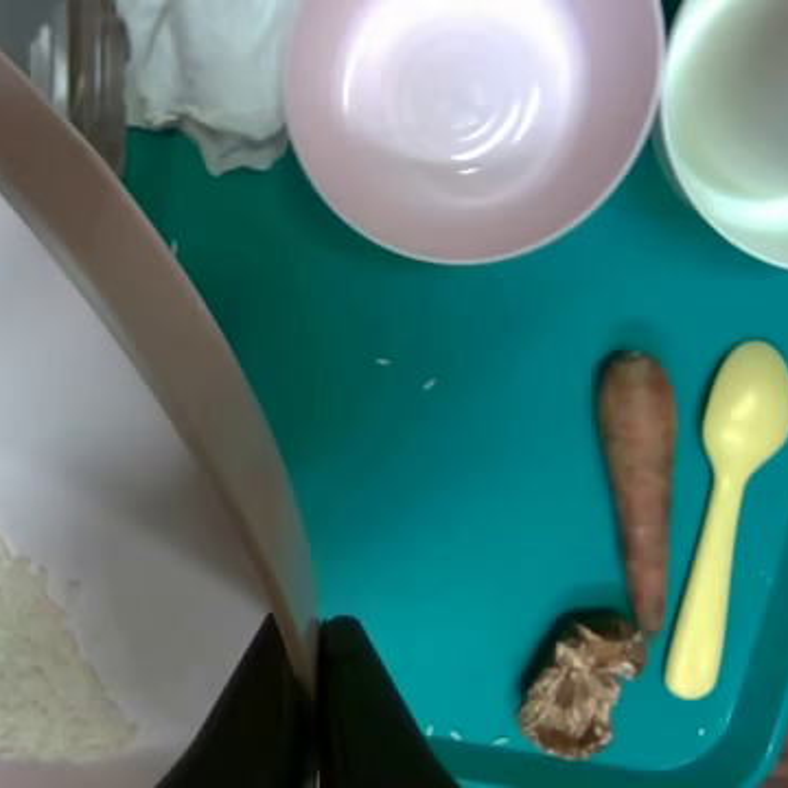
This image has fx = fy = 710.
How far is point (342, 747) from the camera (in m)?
0.06
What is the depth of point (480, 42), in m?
0.26
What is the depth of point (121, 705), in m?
0.13
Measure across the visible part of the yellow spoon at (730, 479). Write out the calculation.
Actual span ≈ 15.4 cm
Edge pixels: (668, 689), (770, 347)
Apparent span = √((770 - 668)² + (689 - 347)²) = 357 px
